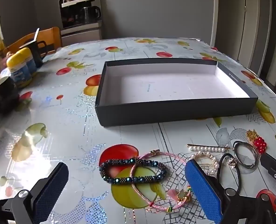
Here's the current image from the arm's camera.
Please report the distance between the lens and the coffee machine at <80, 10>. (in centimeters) 103.6
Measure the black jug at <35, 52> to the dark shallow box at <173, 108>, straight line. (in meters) 0.554
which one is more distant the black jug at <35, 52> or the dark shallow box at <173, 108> black jug
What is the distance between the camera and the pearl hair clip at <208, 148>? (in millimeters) 175
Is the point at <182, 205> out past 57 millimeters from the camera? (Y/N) Y
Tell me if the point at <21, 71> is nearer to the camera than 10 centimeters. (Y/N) N
